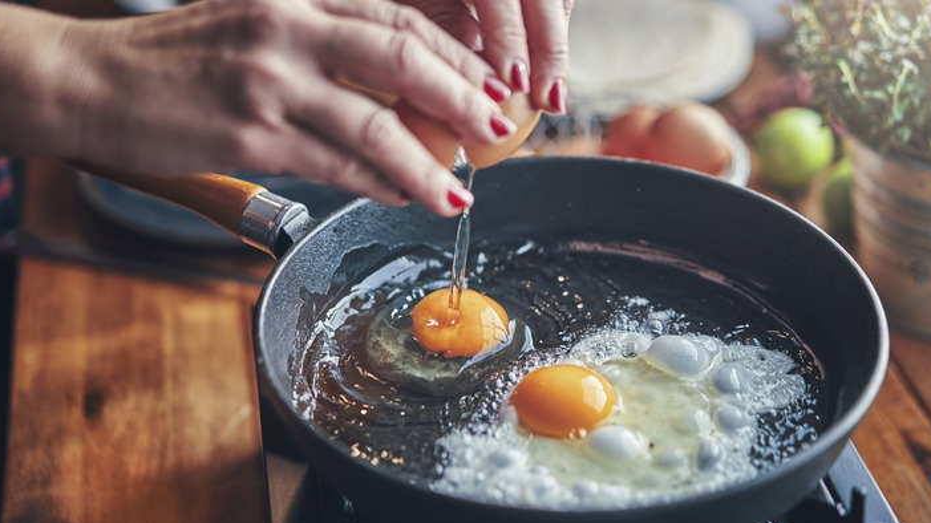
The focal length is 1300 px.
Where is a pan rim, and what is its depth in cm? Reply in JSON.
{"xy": [769, 475], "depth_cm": 48.8}
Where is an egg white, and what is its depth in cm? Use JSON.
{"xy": [643, 430], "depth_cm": 57.7}
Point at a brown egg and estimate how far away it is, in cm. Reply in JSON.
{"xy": [689, 138], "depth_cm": 85.5}
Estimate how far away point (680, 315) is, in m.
0.649
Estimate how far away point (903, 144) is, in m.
0.740
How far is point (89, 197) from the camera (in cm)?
85.8
